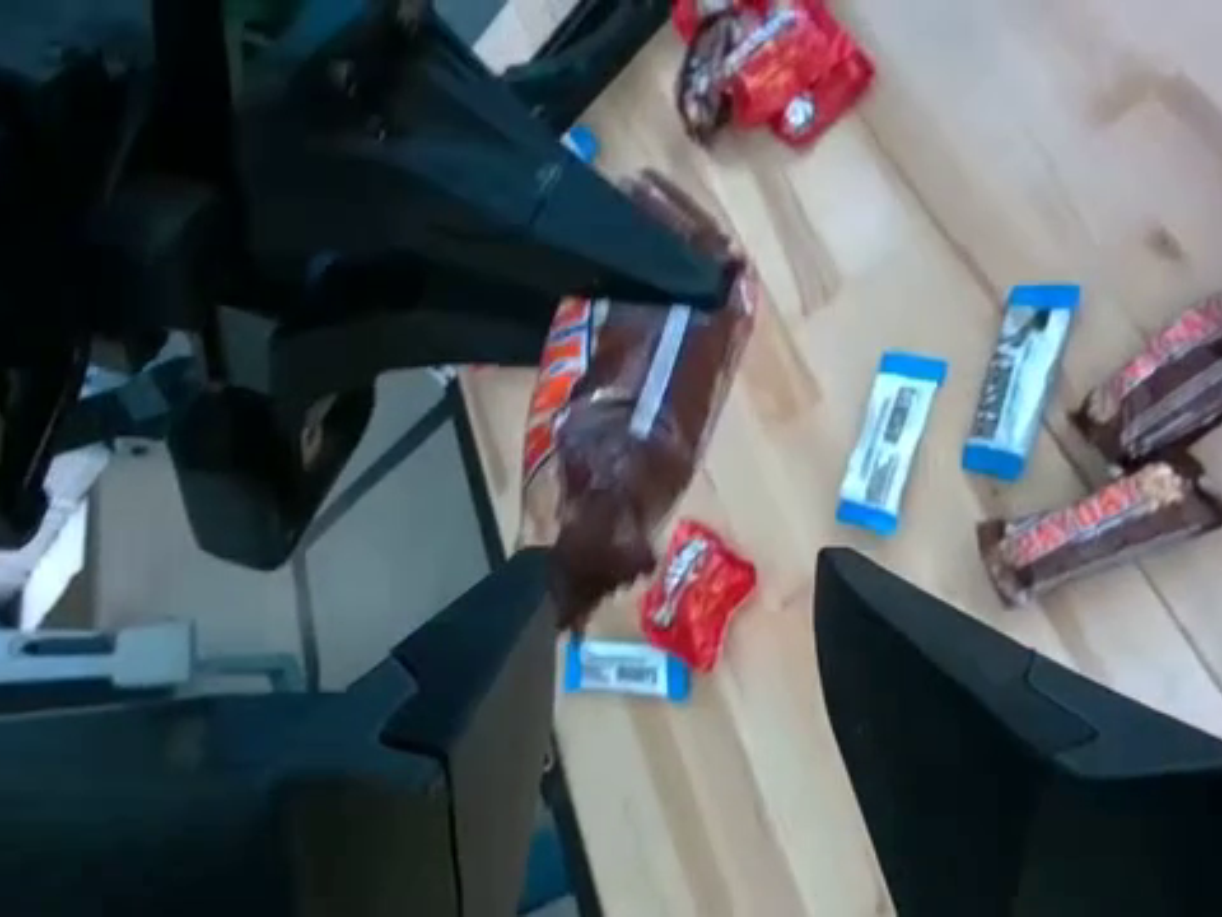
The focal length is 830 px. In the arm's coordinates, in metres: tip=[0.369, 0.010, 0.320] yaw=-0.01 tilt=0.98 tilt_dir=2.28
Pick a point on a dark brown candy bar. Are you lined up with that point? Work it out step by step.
Dark brown candy bar: pixel (1154, 508)
Where the gripper would land if lowered straight down: (1214, 679)
Gap right in the picture: about -0.005 m
Gap up in the picture: about 0.067 m
Picture right, in the arm's axes = (cos(yaw), sin(yaw)) = (cos(-0.01), sin(-0.01)) = (1.000, -0.010)
Picture up, in the arm's axes = (-sin(yaw), cos(yaw)) = (0.010, 1.000)
Move = gap right * picture right + gap up * picture up = -0.005 * (1.000, -0.010) + 0.067 * (0.010, 1.000) = (-0.004, 0.067) m
New position = tip + move = (0.369, 0.010) + (-0.004, 0.067) = (0.365, 0.077) m
Distance to move = sqrt((-0.004)^2 + 0.067^2) = 0.067 m
Lined up (within 0.02 m)? 0.067 >= 0.02, so no
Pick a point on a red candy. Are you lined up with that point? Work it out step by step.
Red candy: pixel (701, 589)
Where the gripper would land if lowered straight down: (1214, 679)
Gap right in the picture: about -0.236 m
Gap up in the picture: about 0.057 m
Picture right, in the arm's axes = (cos(yaw), sin(yaw)) = (cos(-0.01), sin(-0.01)) = (1.000, -0.010)
Picture up, in the arm's axes = (-sin(yaw), cos(yaw)) = (0.010, 1.000)
Move = gap right * picture right + gap up * picture up = -0.236 * (1.000, -0.010) + 0.057 * (0.010, 1.000) = (-0.235, 0.059) m
New position = tip + move = (0.369, 0.010) + (-0.235, 0.059) = (0.134, 0.069) m
Distance to move = sqrt((-0.235)^2 + 0.059^2) = 0.242 m
Lined up (within 0.02 m)? 0.242 >= 0.02, so no
